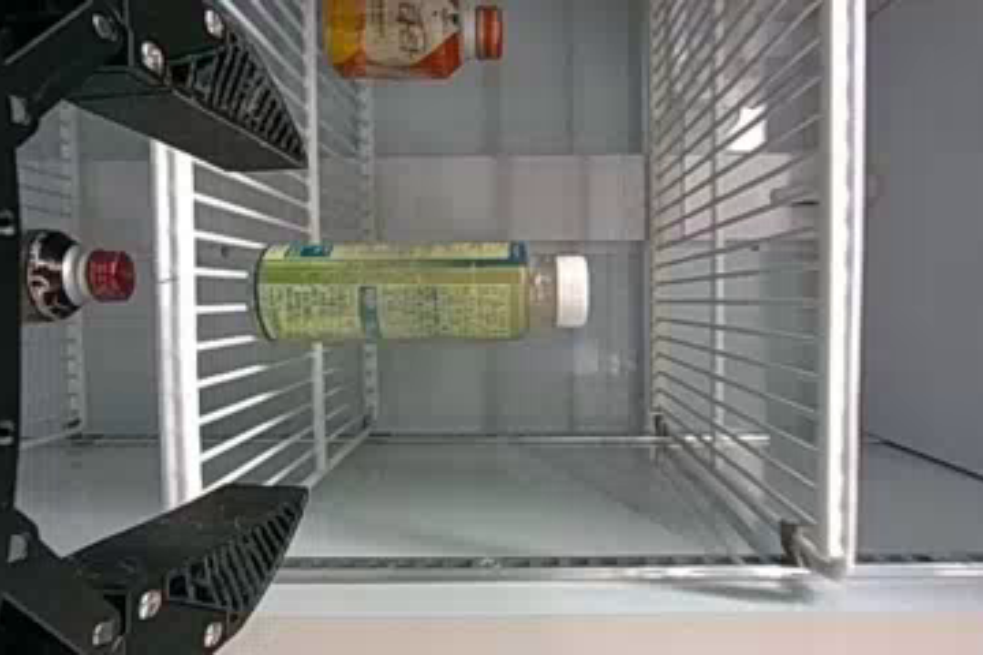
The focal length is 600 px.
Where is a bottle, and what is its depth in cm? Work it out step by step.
Position in the image: (394, 39)
Edges: (326, 39), (501, 39)
Size in pixels = 501 − 326 = 175 px
Real size ≈ 12.6 cm
Distance from the camera = focal length × real size / size in pixels = 600 × 12.6 / 175 = 43.2 cm
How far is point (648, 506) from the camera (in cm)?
38.1
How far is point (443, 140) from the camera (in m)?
0.584
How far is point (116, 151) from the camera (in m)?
0.575
